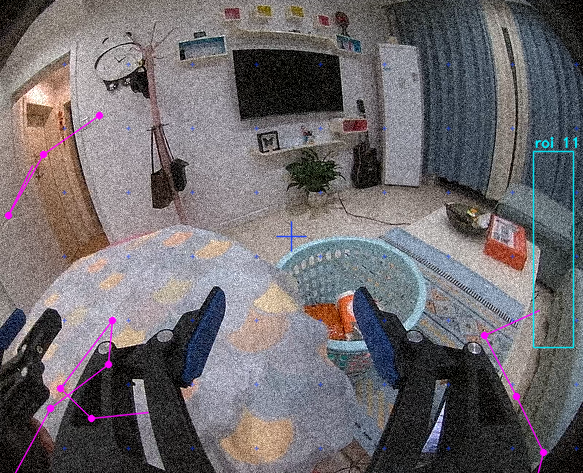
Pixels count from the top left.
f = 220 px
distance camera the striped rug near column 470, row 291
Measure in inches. 22.0
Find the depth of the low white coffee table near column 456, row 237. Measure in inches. 32.2
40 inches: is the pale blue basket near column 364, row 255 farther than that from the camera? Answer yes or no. no
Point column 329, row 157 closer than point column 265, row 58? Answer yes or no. no
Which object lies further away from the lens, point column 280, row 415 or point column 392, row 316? point column 280, row 415
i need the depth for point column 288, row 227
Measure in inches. 73.0
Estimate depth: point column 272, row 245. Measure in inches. 65.6
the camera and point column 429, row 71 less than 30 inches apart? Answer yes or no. no
